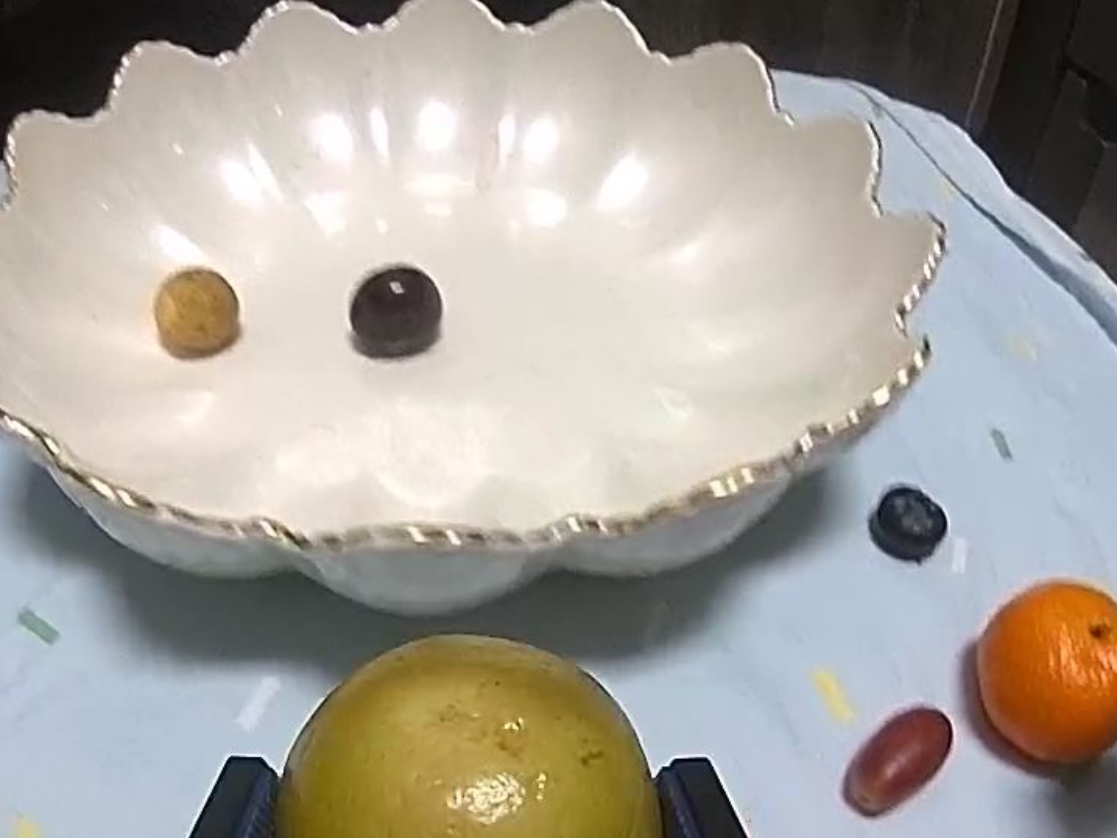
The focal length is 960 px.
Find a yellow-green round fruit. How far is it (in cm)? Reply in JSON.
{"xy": [463, 801], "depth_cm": 9.5}
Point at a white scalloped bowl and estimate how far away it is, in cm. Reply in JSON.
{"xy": [680, 288], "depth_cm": 31.1}
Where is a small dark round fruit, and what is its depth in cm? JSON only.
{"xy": [394, 316], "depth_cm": 27.8}
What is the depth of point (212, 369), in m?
0.286
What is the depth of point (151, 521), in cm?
17.2
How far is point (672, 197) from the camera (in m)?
0.329
